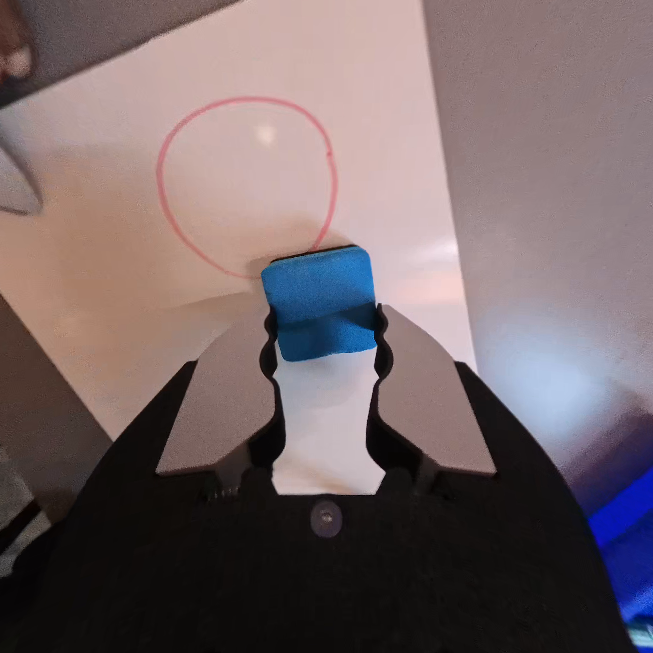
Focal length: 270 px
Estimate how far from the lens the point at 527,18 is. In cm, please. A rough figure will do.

11 centimetres.

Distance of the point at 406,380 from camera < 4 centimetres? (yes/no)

No.

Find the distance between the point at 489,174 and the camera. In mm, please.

134 millimetres.

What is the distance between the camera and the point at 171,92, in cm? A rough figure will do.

12 centimetres.

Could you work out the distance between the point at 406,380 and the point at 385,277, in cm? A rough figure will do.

8 centimetres.

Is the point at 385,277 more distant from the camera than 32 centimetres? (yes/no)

No.

